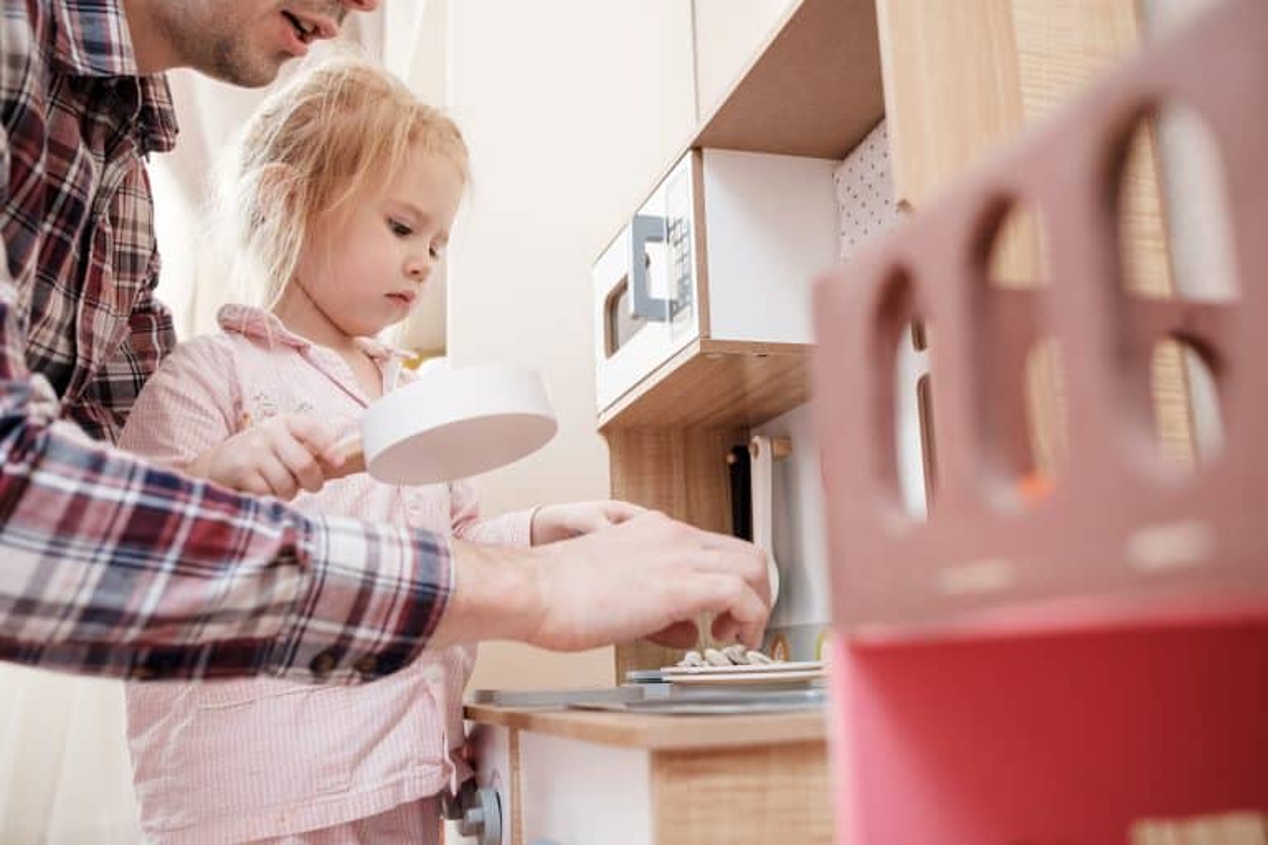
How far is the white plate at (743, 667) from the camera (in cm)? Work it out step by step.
Edges: (661, 670), (822, 665)
True size ≈ 15.2 cm
Size in the image = √((822 - 661)² + (670 - 665)²) = 161 px
Focal length ≈ 1130 px
Distance = focal length · true size / size in the image = 1130 · 15.2 / 161 = 106.7 cm
